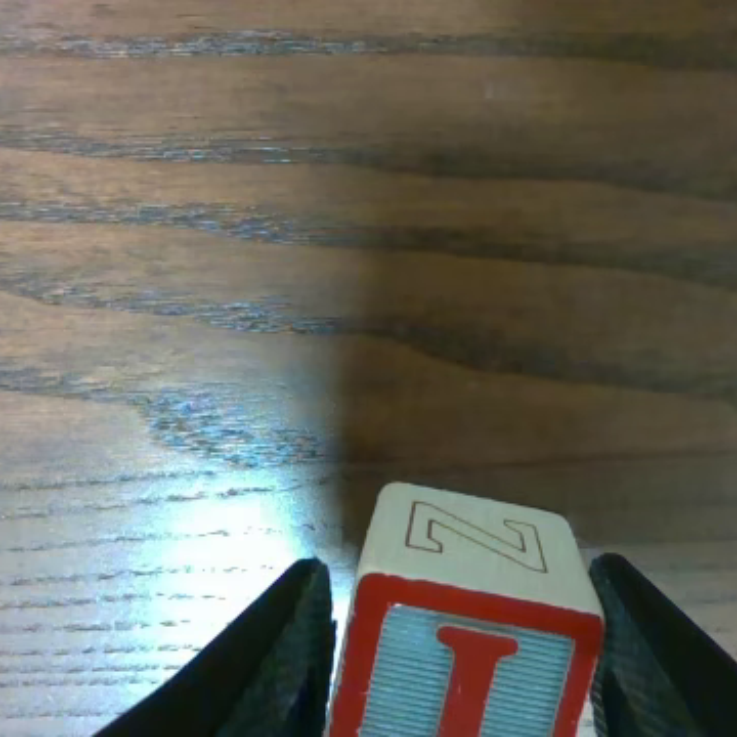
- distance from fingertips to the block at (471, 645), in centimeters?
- It measures 1.8 cm.
